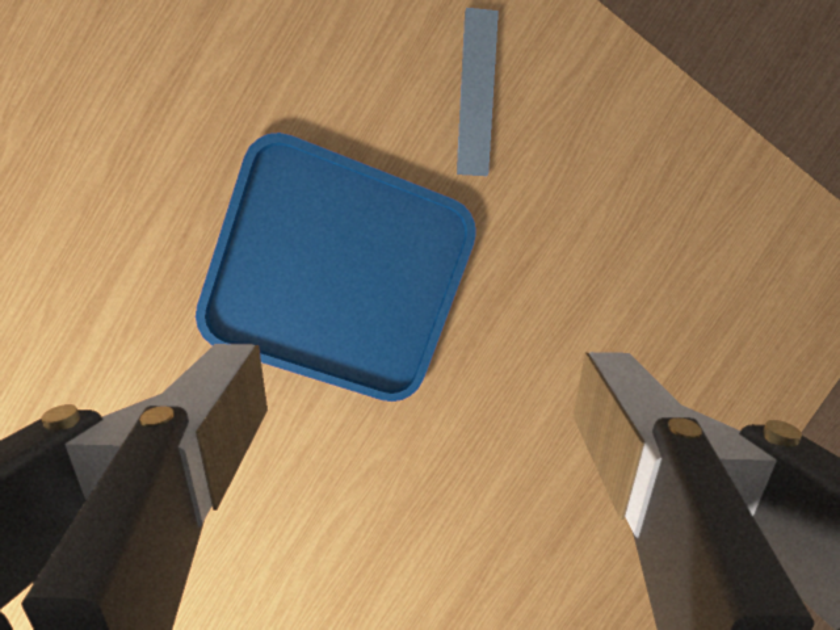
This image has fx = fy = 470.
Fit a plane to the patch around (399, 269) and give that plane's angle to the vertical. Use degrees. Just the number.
90
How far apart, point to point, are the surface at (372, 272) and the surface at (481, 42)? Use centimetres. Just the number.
22.5
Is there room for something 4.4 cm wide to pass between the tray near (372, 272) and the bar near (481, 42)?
No.
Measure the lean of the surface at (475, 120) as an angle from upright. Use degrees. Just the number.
90
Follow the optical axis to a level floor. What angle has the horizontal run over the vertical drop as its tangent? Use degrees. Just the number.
11
